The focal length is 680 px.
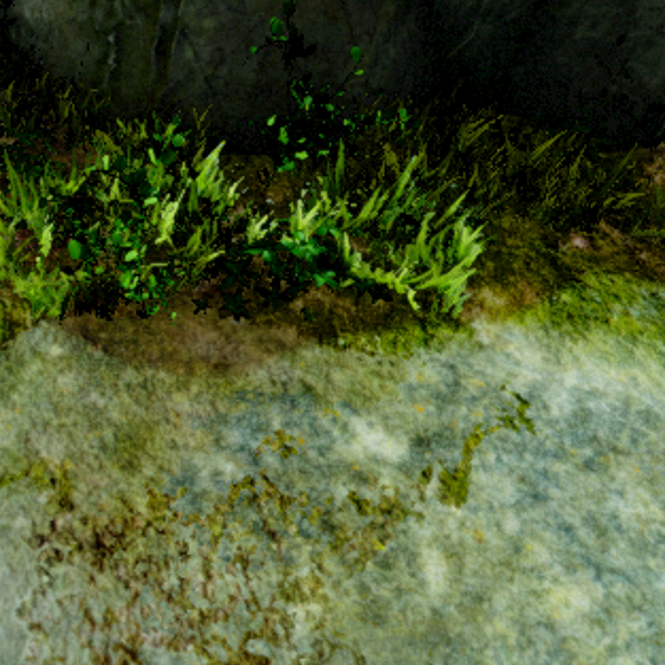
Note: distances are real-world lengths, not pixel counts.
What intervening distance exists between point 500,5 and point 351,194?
7.44ft

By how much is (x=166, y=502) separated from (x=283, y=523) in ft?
1.76

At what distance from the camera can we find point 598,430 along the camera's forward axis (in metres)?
3.81

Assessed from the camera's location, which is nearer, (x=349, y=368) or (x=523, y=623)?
(x=523, y=623)

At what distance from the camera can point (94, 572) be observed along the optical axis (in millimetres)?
2652

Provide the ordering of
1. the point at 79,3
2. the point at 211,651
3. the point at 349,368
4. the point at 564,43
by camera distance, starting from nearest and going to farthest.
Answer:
1. the point at 211,651
2. the point at 349,368
3. the point at 79,3
4. the point at 564,43

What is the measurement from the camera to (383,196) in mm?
4339

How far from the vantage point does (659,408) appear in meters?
3.98

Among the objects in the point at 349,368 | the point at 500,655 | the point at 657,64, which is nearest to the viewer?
the point at 500,655

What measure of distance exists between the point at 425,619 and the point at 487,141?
11.3 feet

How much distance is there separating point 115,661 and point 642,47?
531 cm

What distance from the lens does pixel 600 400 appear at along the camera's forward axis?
155 inches

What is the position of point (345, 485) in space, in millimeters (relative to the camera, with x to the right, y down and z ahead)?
(35, 736, 3265)

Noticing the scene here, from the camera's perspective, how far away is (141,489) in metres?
2.94

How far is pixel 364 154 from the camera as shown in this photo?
4.91 meters

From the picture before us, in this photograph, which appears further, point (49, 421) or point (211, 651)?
point (49, 421)

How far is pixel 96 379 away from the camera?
320 centimetres

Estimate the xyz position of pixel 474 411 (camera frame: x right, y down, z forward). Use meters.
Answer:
(0.71, 0.42, 3.73)

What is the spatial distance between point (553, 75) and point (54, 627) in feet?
17.9

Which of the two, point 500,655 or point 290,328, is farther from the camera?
point 290,328

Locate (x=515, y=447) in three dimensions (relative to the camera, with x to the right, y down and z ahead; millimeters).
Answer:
(888, 594, 3640)

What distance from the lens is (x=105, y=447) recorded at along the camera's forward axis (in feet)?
9.84

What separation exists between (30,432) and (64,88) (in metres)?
2.64
